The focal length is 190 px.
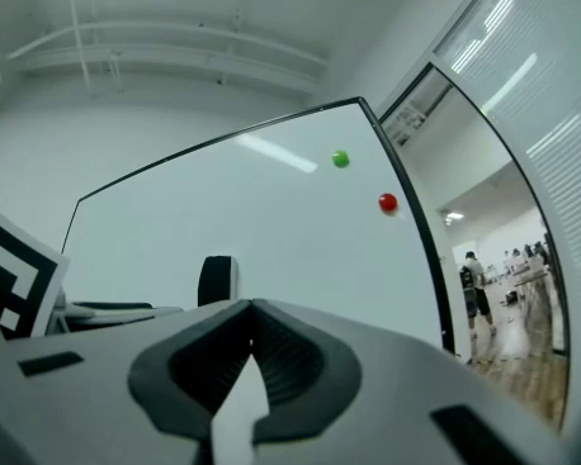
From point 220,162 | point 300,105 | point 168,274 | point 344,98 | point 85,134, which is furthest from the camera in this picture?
point 300,105

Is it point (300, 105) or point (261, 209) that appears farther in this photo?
point (300, 105)

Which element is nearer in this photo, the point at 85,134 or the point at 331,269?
the point at 331,269

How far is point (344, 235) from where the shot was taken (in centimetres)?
30.2

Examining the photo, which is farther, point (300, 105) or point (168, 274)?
point (300, 105)

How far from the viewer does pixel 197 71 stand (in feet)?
5.02

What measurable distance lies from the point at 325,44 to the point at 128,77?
7.473 feet

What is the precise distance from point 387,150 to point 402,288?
241 millimetres

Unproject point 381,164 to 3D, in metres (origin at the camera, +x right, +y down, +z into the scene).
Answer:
(0.168, -0.118, 0.326)

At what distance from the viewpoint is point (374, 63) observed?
119.8 centimetres

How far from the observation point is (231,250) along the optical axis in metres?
0.33

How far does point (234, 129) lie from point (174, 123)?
56.2cm

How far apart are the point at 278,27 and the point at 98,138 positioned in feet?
6.85

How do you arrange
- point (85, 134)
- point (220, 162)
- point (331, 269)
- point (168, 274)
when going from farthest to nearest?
point (85, 134) > point (220, 162) > point (168, 274) > point (331, 269)

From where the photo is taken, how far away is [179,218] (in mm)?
382

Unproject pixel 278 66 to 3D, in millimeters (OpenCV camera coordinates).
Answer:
(-60, -1807, 1637)

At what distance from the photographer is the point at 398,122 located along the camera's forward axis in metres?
2.70

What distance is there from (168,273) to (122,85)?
83.72 inches

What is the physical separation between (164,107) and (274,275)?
1941 millimetres

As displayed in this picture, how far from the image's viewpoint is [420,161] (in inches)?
106.73

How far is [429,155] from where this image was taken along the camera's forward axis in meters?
2.60

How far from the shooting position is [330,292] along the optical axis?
0.920 feet

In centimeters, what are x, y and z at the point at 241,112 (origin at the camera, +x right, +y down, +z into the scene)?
(-48.3, -126.5, 171.7)
